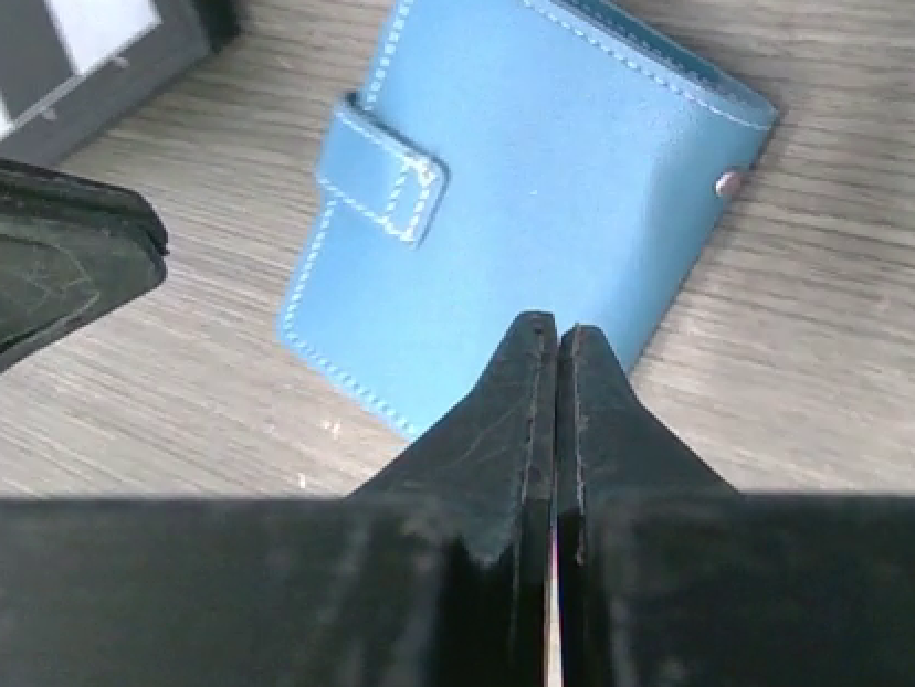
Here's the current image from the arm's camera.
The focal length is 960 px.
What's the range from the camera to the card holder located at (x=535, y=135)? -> 188 millimeters.
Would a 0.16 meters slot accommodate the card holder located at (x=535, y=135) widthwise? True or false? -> True.
